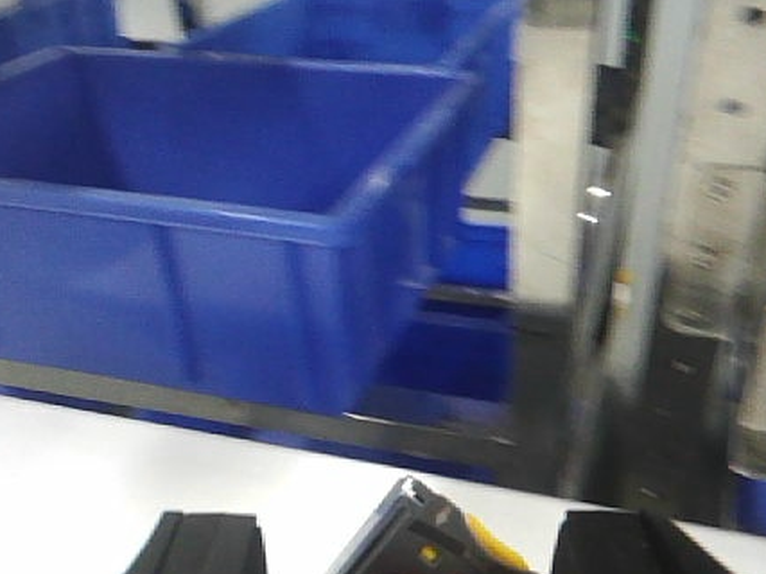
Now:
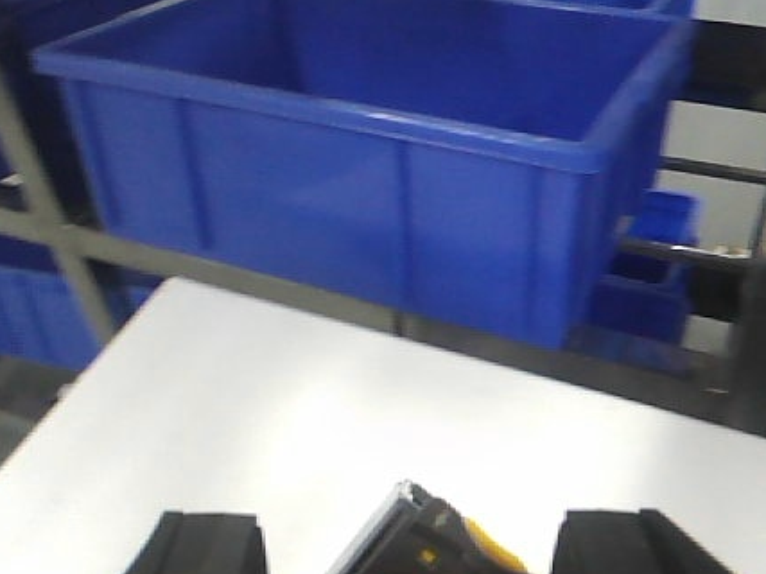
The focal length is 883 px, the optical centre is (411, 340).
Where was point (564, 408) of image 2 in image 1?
[337, 483]
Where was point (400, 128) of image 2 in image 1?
[151, 214]
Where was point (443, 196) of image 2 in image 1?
[210, 277]
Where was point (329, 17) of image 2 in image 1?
[130, 94]
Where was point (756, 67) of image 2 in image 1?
hidden
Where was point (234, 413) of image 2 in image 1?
out of view
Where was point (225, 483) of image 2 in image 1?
out of view
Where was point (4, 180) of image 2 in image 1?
out of view
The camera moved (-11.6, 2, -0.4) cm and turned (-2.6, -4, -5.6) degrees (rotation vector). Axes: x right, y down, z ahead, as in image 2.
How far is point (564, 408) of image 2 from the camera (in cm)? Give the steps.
Same point in image 1: (337, 483)
Lens distortion: small
With the camera's turn undone = (337, 483) rotated by (2.6, 4, 5.6) degrees = (387, 437)
Disparity in x = 387 - 564 = -177 px
Pixels from centre = 387 - 411 = -24 px
Depth = (focal length · move right - pixels from centre · move ahead) / disparity = (883 · (-11.6) - (-24) · (-0.4)) / (-177) = (-10242.8 - 9.6) / (-177) = -10252.4 / (-177) = 57.9 cm
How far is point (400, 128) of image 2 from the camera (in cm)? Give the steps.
Same point in image 1: (151, 214)
Lens distortion: small
With the camera's turn undone = (151, 214) rotated by (2.6, 4, 5.6) degrees = (230, 154)
Disparity in x = 230 - 400 = -170 px
Pixels from centre = 230 - 411 = -181 px
Depth = (focal length · move right - pixels from centre · move ahead) / disparity = (883 · (-11.6) - (-181) · (-0.4)) / (-170) = (-10242.8 - 72.4) / (-170) = -10315.2 / (-170) = 60.7 cm
